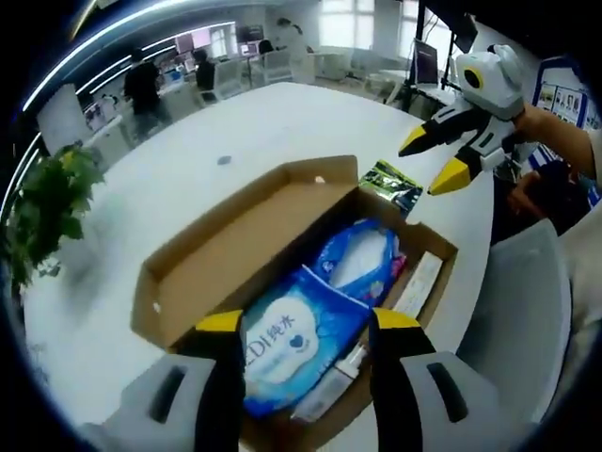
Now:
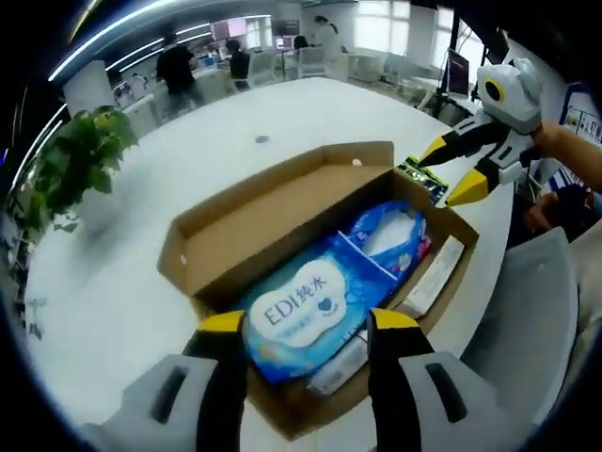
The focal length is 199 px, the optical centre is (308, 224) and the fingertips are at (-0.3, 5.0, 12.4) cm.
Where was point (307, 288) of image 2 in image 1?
[276, 327]
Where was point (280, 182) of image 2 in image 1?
[244, 209]
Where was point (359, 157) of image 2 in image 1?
[322, 174]
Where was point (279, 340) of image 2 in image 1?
[257, 378]
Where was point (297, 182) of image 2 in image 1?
[261, 208]
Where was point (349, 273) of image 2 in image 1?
[318, 307]
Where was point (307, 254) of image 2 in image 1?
[272, 294]
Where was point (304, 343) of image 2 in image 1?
[282, 378]
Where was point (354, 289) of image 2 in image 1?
[325, 322]
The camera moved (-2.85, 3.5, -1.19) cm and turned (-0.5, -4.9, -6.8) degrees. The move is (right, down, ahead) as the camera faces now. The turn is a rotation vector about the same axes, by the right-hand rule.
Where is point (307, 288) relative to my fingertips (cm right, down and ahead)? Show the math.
In image 1: (276, 327)
Lens distortion: too large to triangulate
Estimated depth ~ 20.4 cm
Right of the camera ~ -0.1 cm
Down from the camera ~ 6.9 cm
From the fingertips = (right, down, depth) - fingertips = (-0.1, 6.9, 20.4) - (-0.3, 5.0, 12.4) = (0.2, 1.9, 8.0) cm
If I closed now, would that point be between the fingertips? no
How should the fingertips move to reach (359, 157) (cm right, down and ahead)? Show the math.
In image 1: (322, 174)
Lens distortion: too large to triangulate
Estimated depth ~ 30.6 cm
Right of the camera ~ 8.4 cm
Down from the camera ~ -10.9 cm
From the fingertips = (right, down, depth) - fingertips = (8.4, -10.9, 30.6) - (-0.3, 5.0, 12.4) = (8.7, -15.9, 18.2) cm
If I closed now, would that point be between the fingertips? no
